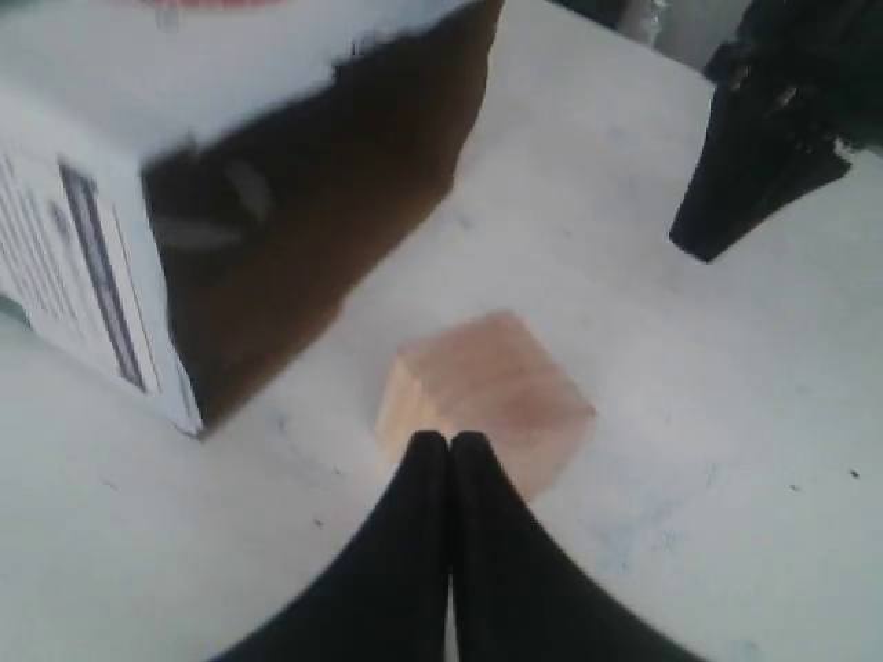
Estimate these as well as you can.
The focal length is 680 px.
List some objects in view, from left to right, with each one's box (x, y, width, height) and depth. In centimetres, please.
- open cardboard box: [0, 0, 502, 434], 30.3 cm
- wooden cube: [377, 312, 218, 187], 26.2 cm

